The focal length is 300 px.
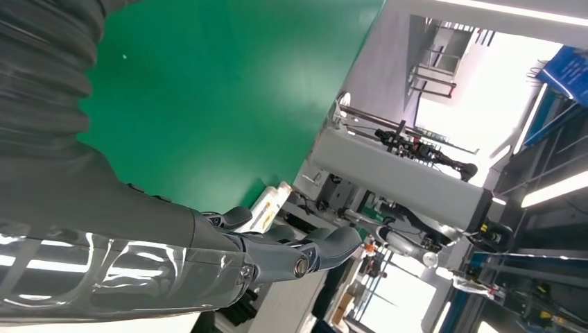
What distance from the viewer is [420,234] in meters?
1.574
